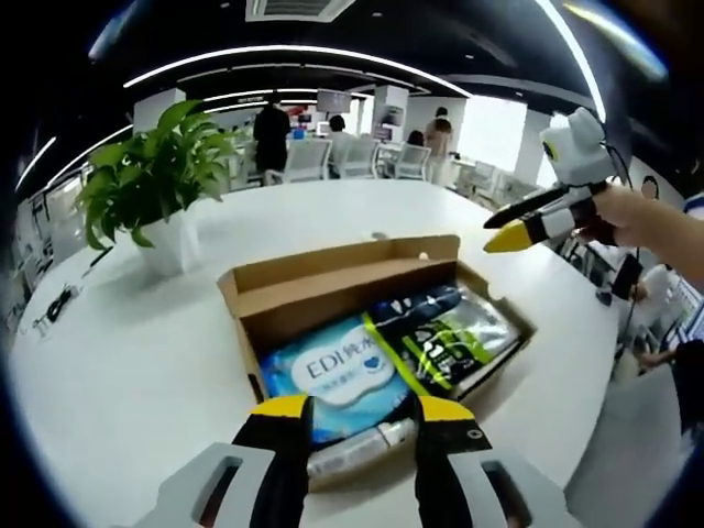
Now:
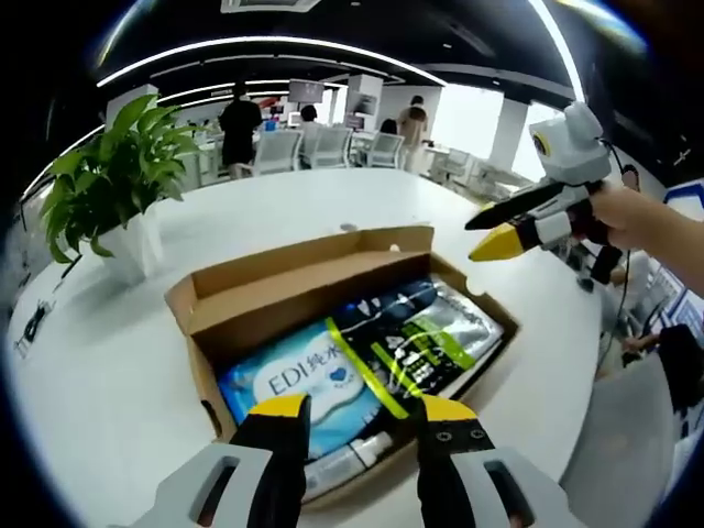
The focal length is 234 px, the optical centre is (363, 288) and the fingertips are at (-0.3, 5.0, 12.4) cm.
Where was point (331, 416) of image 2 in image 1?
[363, 399]
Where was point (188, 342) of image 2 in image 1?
[237, 324]
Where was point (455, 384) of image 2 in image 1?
[475, 376]
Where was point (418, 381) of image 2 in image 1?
[442, 370]
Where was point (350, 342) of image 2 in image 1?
[384, 335]
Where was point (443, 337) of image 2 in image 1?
[466, 334]
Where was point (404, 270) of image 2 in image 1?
[432, 275]
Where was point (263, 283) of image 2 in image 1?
[301, 281]
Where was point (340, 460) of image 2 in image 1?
[367, 442]
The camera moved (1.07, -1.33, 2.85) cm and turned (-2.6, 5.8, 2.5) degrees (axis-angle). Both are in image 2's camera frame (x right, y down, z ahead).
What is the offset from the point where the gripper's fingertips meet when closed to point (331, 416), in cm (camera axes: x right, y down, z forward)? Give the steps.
In image 1: (363, 399)
Lens distortion: too large to triangulate
Depth ≈ 17.2 cm
Right of the camera ≈ -2.6 cm
Down from the camera ≈ 10.6 cm
From the fingertips = (right, down, depth) - fingertips = (-2.6, 10.6, 17.2) - (-0.3, 5.0, 12.4) = (-2.3, 5.6, 4.8) cm
Between the fingers? no
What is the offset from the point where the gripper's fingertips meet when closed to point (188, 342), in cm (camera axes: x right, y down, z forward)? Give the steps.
In image 1: (237, 324)
Lens distortion: too large to triangulate
Depth ≈ 14.4 cm
Right of the camera ≈ -14.0 cm
Down from the camera ≈ 4.3 cm
From the fingertips = (right, down, depth) - fingertips = (-14.0, 4.3, 14.4) - (-0.3, 5.0, 12.4) = (-13.7, -0.7, 2.0) cm
Between the fingers? no
